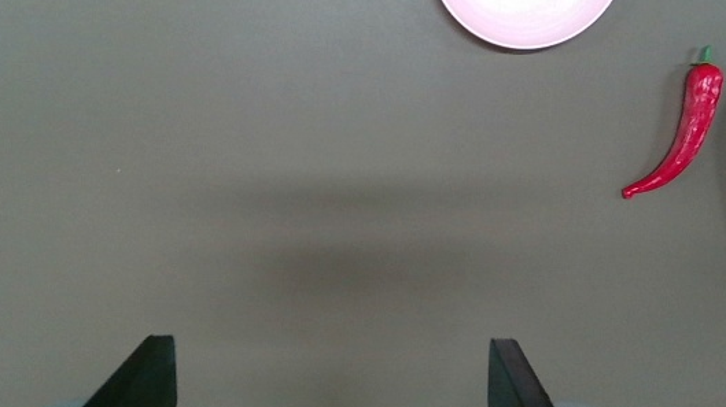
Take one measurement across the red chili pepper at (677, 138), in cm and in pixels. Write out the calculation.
Actual span ≈ 13.9 cm
Opposite edges: (649, 189), (718, 67)
Span in the image = √((718 - 649)² + (189 - 67)²) = 140 px
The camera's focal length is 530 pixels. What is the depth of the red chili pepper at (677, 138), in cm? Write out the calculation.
Distance = focal length × actual span / span in the image = 530 × 13.9 / 140 = 52.6 cm
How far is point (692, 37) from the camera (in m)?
0.55
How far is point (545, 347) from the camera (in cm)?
60.4
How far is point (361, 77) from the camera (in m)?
0.56
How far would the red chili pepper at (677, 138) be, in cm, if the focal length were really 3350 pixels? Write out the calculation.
Distance = focal length × actual span / span in the image = 3350 × 13.9 / 140 = 332.6 cm
